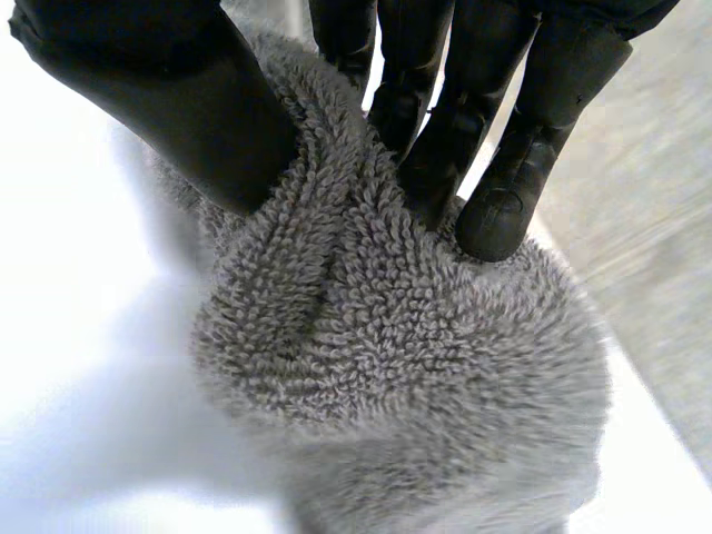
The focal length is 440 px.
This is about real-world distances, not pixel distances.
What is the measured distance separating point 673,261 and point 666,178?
0.336ft

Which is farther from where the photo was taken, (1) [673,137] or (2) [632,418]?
(1) [673,137]

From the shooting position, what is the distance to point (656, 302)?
524 mm

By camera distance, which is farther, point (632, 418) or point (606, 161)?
point (606, 161)

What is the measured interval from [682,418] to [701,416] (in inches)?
0.71

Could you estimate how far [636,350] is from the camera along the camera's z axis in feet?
1.754

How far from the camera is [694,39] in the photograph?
52.0 centimetres

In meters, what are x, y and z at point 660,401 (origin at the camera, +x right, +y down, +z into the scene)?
(0.364, 0.163, 0.512)

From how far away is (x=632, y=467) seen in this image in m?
0.402

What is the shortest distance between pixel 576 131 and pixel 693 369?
1.101ft

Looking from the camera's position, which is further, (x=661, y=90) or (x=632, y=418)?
(x=661, y=90)

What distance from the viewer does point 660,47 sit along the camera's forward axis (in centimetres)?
54.5

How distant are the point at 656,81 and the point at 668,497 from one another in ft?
1.564

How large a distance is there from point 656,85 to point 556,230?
214 mm

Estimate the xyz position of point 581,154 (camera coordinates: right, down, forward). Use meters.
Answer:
(0.318, -0.152, 0.604)

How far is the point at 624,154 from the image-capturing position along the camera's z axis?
0.564 m

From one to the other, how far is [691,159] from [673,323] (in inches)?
7.65

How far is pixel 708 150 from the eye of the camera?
502 millimetres

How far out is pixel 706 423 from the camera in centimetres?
48.1

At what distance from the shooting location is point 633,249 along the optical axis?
1.798 ft

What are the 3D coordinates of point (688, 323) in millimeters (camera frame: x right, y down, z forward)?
(388, 69, 501)
